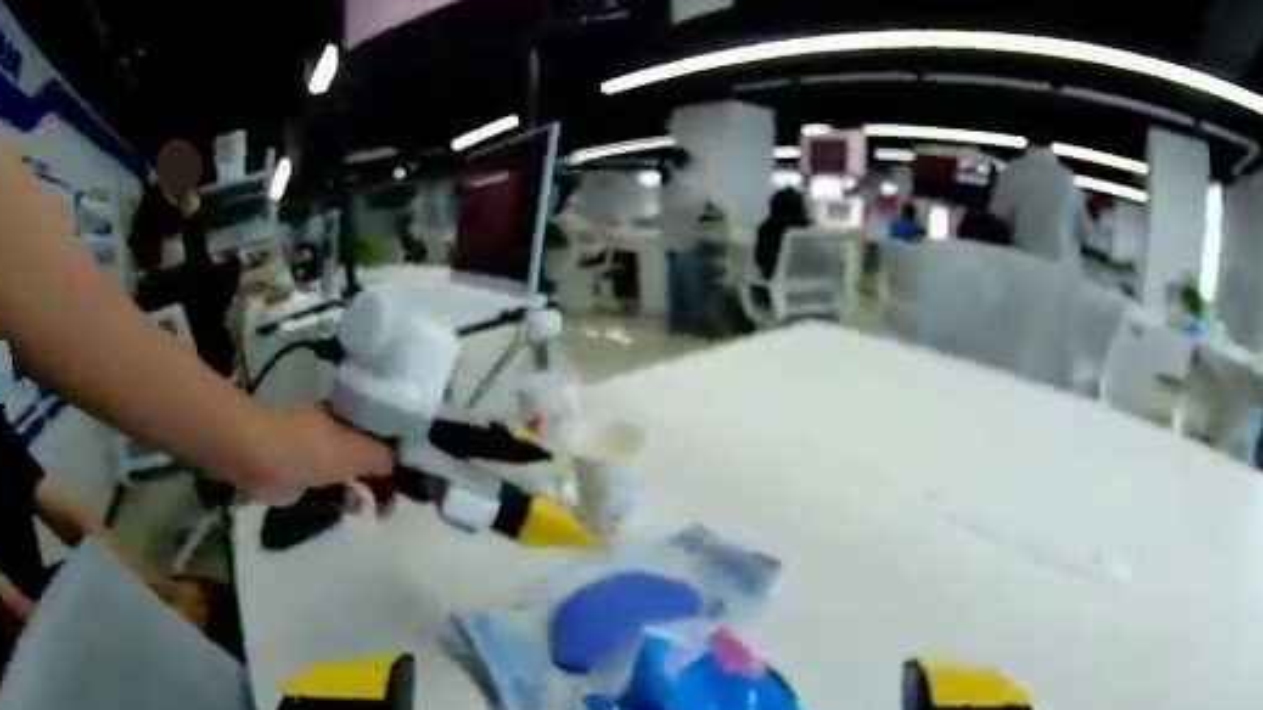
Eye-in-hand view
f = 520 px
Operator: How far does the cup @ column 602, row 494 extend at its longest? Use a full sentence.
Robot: The span of the cup @ column 602, row 494 along its longest direction is 0.103 m.
